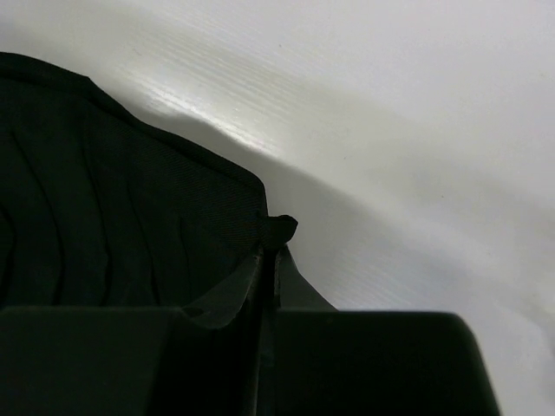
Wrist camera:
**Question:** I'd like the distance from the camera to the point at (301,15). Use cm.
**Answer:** 26.4 cm

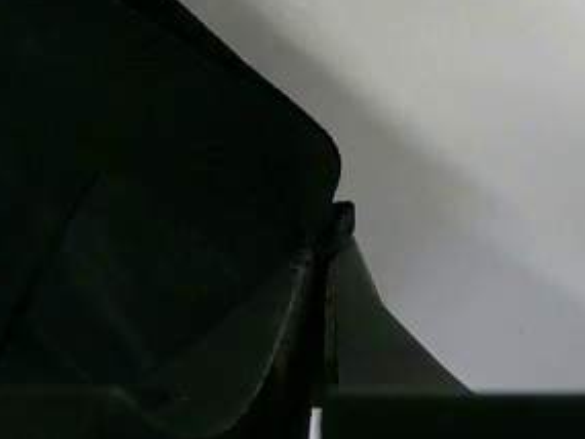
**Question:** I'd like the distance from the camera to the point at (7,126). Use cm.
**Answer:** 21.8 cm

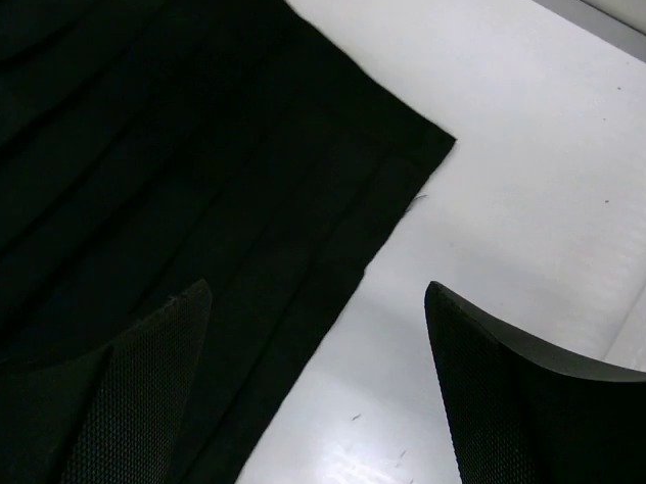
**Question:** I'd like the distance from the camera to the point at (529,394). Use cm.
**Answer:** 6.9 cm

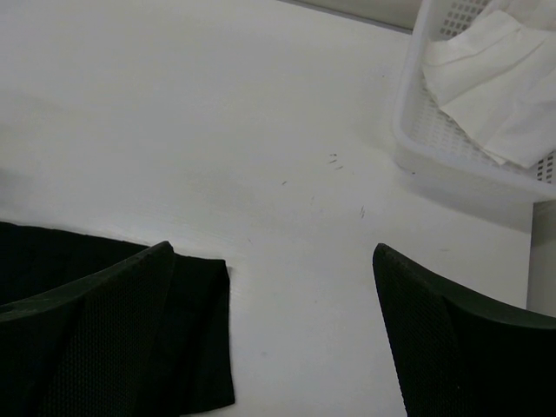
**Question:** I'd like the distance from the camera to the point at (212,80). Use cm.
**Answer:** 55.7 cm

